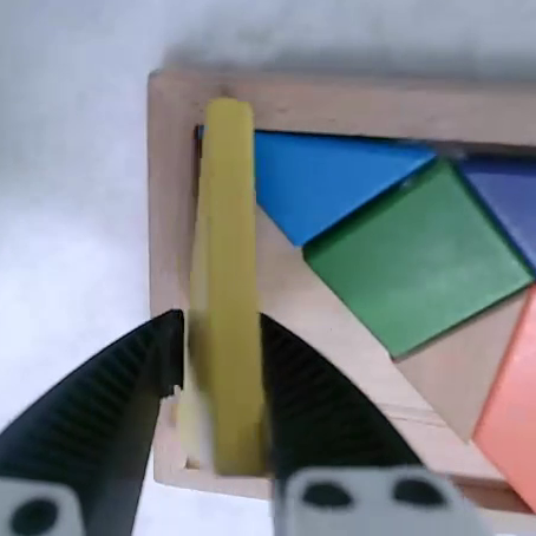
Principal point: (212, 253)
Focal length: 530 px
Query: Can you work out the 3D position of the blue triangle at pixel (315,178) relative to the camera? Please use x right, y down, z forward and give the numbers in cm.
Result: (2.3, -1.6, 11.7)
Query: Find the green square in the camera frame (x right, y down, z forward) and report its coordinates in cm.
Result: (4.7, 0.2, 12.1)
